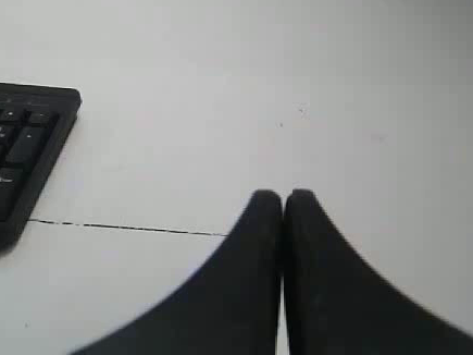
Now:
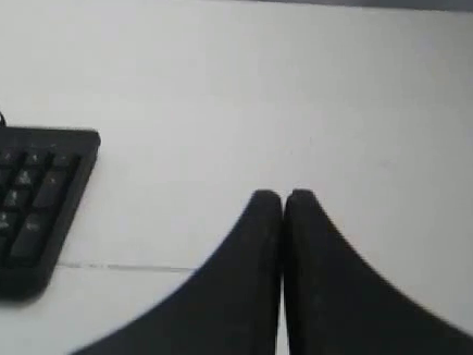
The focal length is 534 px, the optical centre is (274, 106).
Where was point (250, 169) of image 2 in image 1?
[237, 135]
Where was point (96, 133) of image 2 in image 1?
[76, 92]
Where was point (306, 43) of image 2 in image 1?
[298, 16]
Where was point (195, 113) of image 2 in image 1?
[181, 79]
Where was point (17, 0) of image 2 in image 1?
out of view
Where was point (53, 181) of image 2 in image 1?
[29, 137]
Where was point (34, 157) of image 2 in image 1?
[9, 113]
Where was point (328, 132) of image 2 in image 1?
[319, 102]
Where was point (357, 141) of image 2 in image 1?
[348, 112]
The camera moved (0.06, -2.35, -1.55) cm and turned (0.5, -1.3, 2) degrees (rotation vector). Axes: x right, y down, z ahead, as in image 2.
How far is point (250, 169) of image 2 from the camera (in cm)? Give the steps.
In image 1: (237, 135)
Lens distortion: small
Without the rotation = (237, 135) rotated by (-0.5, 1.3, -2) degrees = (250, 141)
Shift in y = 141 - 169 = -28 px
Pixels from centre = 141 - 106 = 35 px
Depth = (focal length × move down - pixels from centre × move ahead) / shift = (534 × (-2.35) - 35 × (-1.55)) / (-28) = (-1254.9 - (-54.25)) / (-28) = -1200.65 / (-28) = 42.9 cm
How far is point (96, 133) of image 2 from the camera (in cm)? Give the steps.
In image 1: (76, 92)
Lens distortion: small
Without the rotation = (76, 92) rotated by (-0.5, 1.3, -2) degrees = (89, 103)
Shift in y = 103 - 133 = -30 px
Pixels from centre = 103 - 106 = -3 px
Depth = (focal length × move down - pixels from centre × move ahead) / shift = (534 × (-2.35) - (-3) × (-1.55)) / (-30) = (-1254.9 - 4.65) / (-30) = -1259.55 / (-30) = 42.0 cm
